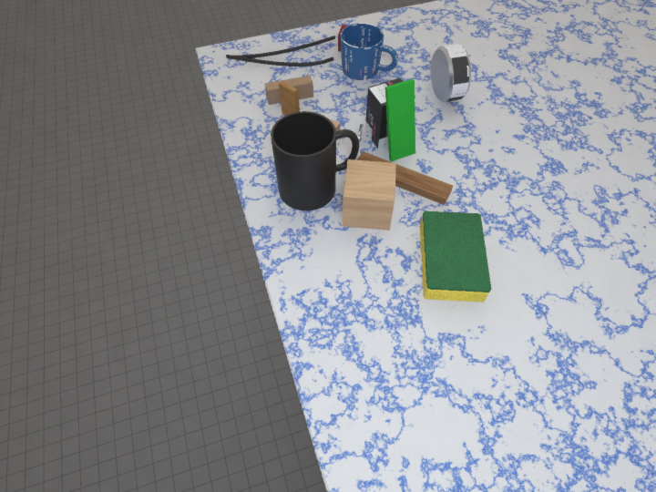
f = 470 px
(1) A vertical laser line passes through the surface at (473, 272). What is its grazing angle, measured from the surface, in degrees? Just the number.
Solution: 90
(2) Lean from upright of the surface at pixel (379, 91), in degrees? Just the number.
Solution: 89
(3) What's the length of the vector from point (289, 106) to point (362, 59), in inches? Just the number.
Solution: 6.0
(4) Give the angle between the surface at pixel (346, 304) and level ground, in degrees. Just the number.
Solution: 0
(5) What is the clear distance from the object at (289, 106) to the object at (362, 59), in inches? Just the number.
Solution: 5.1
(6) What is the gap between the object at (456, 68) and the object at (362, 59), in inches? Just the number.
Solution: 2.1
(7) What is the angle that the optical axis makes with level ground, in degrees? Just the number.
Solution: 56
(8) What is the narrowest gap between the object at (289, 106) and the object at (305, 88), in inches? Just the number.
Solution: 0.9
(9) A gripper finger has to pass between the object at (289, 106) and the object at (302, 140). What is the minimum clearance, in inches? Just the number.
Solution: 3.9
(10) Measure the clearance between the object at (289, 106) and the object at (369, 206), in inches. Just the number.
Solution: 6.4
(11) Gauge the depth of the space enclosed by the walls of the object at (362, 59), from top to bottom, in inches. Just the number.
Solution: 2.4
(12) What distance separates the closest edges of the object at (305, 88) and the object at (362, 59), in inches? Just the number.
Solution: 2.7
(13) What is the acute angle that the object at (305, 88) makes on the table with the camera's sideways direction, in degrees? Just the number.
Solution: 15
